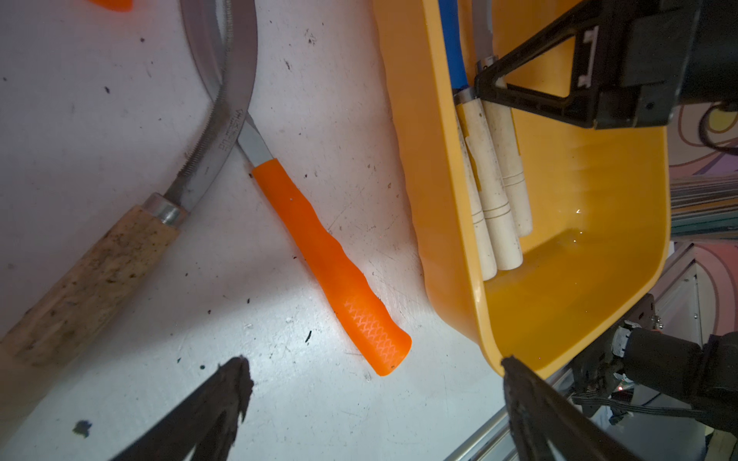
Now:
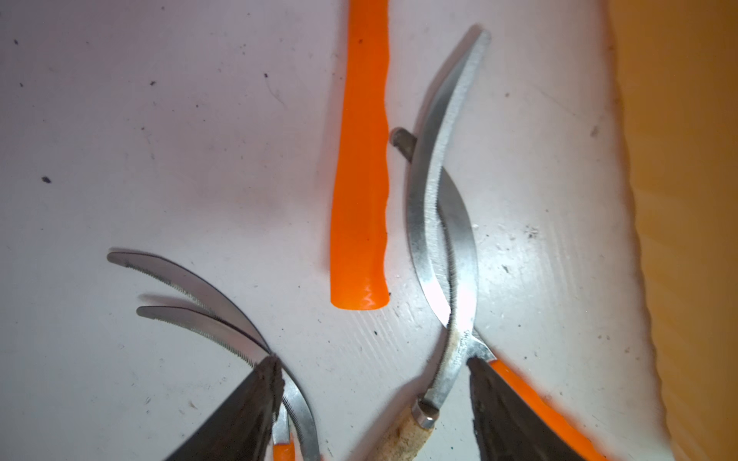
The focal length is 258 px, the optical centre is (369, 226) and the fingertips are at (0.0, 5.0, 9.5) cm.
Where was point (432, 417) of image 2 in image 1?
[178, 215]
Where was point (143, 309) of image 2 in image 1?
out of view
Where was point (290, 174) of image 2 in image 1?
out of view
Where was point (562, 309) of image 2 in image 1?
[338, 127]
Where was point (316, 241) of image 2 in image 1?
out of view
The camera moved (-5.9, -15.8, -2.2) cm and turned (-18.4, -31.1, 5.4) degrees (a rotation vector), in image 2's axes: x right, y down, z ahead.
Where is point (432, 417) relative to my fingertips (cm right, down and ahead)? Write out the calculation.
Match in image 1: (178, 215)
Lens distortion: small
Without the rotation = (178, 215) rotated by (18.4, 31.1, -5.4) degrees = (337, 147)
Disparity in y = 147 - 417 = -270 px
Pixels from centre = 147 - 226 = -79 px
Depth = (focal length * move down - pixels from centre * move ahead) / disparity = (258 * (-15.8) - (-79) * (-2.2)) / (-270) = (-4076.4 - 173.8) / (-270) = -4250.2 / (-270) = 15.7 cm
Right of the camera ≈ 3.8 cm
Down from the camera ≈ 10.9 cm
Offset = (right, down, depth) - fingertips = (3.8, 10.9, 15.7) - (0.0, 5.0, 9.5) = (3.8, 5.9, 6.2) cm
Would closing now pinch that exact spot? no
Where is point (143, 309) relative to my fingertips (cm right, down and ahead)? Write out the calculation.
Match in image 1: out of view, so can't triangulate
Depth by eye ≈ 16.0 cm
Right of the camera ≈ -14.0 cm
Down from the camera ≈ 4.8 cm
Offset = (right, down, depth) - fingertips = (-14.0, 4.8, 16.0) - (0.0, 5.0, 9.5) = (-14.0, -0.2, 6.5) cm
Would closing now pinch that exact spot? no
